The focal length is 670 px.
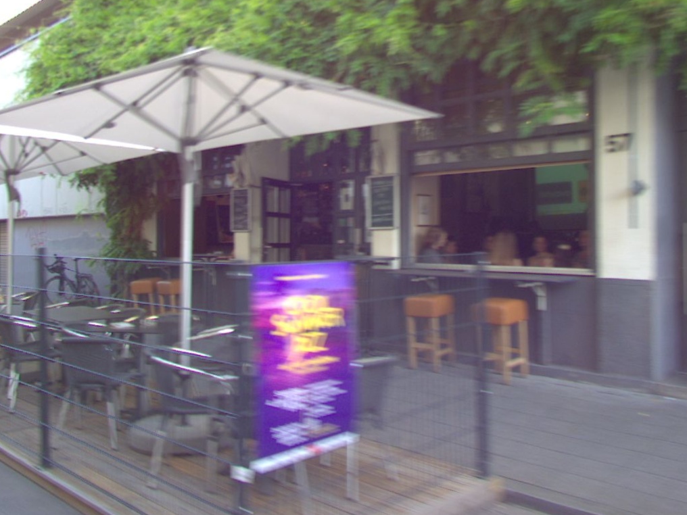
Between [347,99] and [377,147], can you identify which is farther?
[377,147]

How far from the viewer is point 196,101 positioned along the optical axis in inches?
214

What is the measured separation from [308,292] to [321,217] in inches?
163

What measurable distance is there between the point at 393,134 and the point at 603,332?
3.13m

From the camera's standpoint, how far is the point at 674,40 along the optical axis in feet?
17.1

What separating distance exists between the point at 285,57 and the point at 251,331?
655 centimetres

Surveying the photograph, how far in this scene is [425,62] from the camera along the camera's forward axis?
5.03 meters

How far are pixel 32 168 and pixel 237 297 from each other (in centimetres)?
323

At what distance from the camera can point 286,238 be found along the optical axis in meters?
10.1

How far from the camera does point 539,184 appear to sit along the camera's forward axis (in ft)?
53.4

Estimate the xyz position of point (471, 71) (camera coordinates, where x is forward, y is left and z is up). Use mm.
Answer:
(7129, -1370, 1932)

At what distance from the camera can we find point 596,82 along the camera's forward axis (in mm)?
6097

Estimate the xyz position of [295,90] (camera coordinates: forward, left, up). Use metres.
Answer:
(4.81, 0.34, 1.17)

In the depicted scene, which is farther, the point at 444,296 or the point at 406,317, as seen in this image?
the point at 406,317

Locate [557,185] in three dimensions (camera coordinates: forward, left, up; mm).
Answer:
(15974, -5071, 1665)

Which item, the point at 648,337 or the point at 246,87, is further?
the point at 648,337

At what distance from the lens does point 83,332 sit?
43.1 feet

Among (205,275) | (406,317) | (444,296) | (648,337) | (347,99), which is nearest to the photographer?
(347,99)

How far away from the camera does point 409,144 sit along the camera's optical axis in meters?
7.69

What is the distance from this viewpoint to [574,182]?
15.7m

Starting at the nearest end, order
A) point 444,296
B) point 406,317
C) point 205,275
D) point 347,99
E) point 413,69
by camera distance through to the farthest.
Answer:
point 347,99 → point 413,69 → point 444,296 → point 406,317 → point 205,275

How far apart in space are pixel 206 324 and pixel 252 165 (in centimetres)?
253

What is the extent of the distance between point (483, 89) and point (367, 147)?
2432mm
